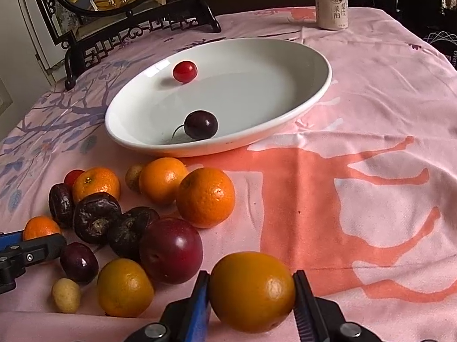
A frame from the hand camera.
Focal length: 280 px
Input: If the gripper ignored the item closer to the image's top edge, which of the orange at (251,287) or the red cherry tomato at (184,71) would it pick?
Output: the orange
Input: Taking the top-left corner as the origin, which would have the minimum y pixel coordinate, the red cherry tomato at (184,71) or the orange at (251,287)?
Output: the red cherry tomato
